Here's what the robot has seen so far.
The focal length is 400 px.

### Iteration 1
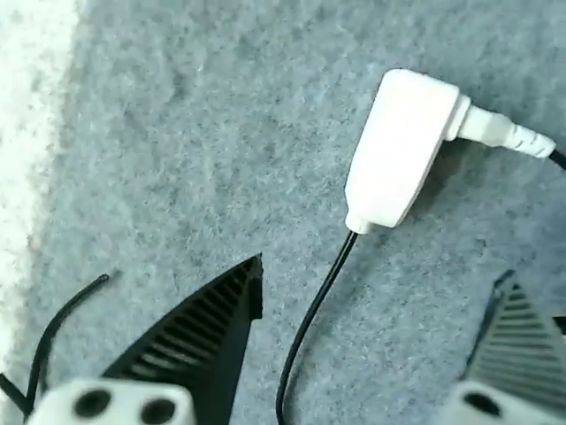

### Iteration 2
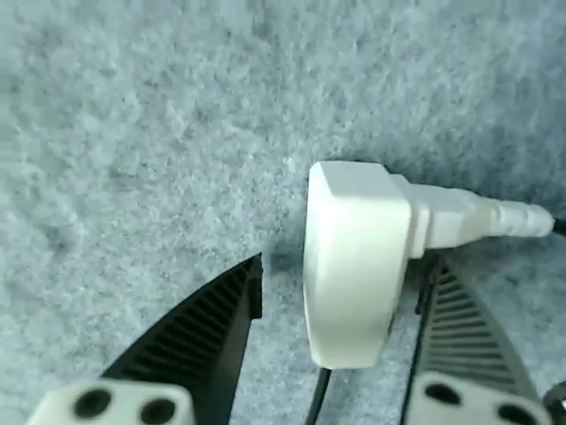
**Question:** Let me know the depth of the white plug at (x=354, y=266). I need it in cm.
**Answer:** 8.9

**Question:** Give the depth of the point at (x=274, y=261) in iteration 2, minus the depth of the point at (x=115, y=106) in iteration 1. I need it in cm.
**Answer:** -3.6

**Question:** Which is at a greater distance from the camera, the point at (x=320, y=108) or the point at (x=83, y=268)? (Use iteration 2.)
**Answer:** point at (x=83, y=268)

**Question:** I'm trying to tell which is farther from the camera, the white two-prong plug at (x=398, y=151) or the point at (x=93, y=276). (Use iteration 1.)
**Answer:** point at (x=93, y=276)

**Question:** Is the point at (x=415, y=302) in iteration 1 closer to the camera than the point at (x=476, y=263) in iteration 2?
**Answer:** nope

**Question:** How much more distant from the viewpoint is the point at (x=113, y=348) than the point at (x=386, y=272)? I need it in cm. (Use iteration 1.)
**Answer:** 3.2

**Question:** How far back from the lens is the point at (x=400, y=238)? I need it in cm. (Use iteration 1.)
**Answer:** 16.3

